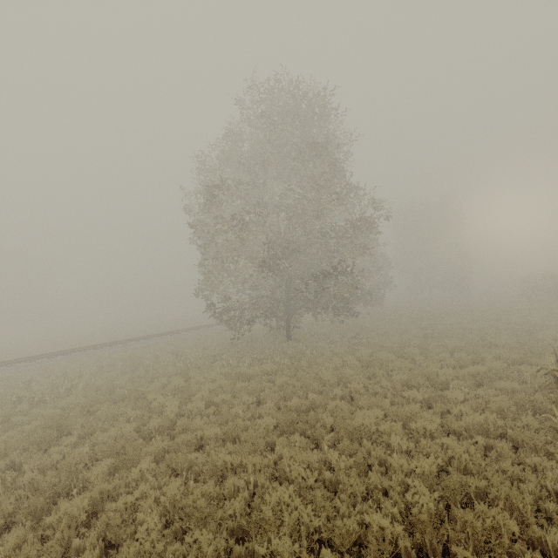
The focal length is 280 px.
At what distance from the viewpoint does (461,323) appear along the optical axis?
69.3ft

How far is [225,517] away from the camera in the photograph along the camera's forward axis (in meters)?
5.00

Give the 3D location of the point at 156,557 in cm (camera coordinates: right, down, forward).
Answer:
(-191, 433, 434)

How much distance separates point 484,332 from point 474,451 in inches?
599

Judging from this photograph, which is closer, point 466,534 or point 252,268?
point 466,534

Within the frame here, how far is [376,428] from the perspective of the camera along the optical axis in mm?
7863

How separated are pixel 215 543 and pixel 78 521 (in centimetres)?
279

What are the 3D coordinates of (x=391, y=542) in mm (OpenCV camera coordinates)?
(1779, 4187, 4430)

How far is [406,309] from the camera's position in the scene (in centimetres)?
3309

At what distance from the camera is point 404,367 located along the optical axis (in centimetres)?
1285

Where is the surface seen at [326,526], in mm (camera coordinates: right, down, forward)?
(799, 4156, 4691)

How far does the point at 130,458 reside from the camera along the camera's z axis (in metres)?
6.93

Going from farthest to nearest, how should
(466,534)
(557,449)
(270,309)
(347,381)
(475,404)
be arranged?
1. (270,309)
2. (347,381)
3. (475,404)
4. (557,449)
5. (466,534)

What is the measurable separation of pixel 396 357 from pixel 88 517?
42.7 feet

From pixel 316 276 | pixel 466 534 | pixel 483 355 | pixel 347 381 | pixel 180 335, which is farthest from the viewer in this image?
pixel 180 335

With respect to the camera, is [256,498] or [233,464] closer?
[256,498]

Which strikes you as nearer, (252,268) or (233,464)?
(233,464)

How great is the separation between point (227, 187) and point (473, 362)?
14.3 meters

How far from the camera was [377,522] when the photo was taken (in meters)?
4.39
